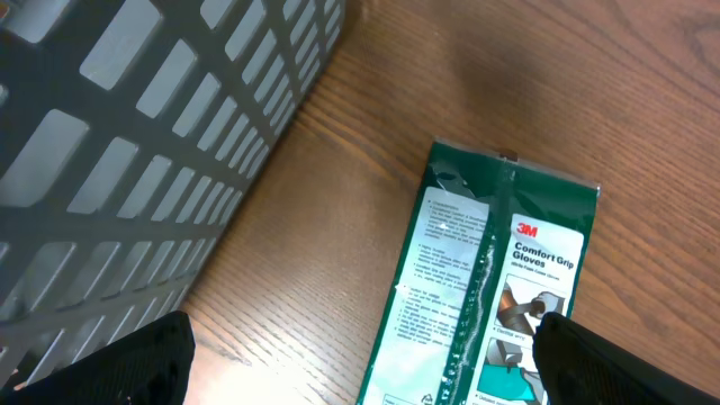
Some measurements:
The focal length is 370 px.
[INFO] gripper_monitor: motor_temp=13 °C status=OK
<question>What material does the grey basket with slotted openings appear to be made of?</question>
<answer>Plastic</answer>
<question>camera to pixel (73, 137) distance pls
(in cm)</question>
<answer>In this image, the depth of pixel (73, 137) is roughly 10.0 cm.</answer>
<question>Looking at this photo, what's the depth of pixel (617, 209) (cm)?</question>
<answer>The camera depth at pixel (617, 209) is 29.5 cm.</answer>
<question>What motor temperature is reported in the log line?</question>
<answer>13 °C</answer>
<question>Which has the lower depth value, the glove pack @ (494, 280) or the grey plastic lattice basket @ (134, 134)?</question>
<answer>Out of the glove pack @ (494, 280) and the grey plastic lattice basket @ (134, 134), closest to the camera is the grey plastic lattice basket.</answer>
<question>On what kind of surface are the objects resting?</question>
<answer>The objects are resting on a brown surface with a wood grain pattern.</answer>
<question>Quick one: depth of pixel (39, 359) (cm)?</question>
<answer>From where the picture was taken, pixel (39, 359) is about 13.6 cm away.</answer>
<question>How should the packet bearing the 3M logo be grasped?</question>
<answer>Gently, by its edges</answer>
